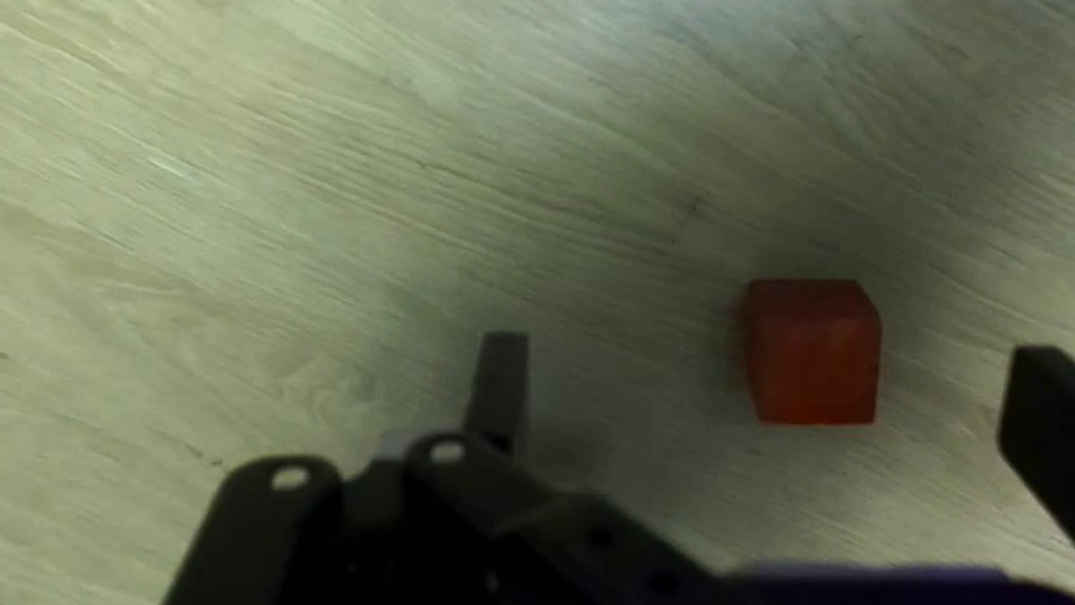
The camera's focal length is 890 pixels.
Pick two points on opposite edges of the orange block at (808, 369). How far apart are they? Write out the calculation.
Real size ≈ 5.3 cm
Edges: (808, 278), (808, 425)
Size in pixels = 425 - 278 = 147 px
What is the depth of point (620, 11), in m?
0.30
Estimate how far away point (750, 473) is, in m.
0.35
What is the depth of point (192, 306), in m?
0.35
